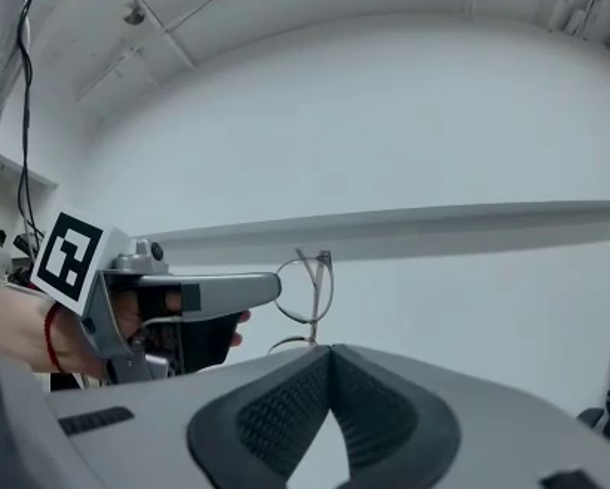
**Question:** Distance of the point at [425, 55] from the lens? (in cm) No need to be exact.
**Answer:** Around 89 cm.

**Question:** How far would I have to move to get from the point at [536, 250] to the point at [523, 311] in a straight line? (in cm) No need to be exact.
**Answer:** Around 27 cm.

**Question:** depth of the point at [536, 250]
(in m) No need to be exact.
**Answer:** Around 0.65 m.

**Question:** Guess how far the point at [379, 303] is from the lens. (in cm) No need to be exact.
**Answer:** Around 83 cm.

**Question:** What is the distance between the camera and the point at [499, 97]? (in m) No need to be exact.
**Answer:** Around 0.73 m.

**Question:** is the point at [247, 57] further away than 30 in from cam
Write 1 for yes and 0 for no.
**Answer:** 1

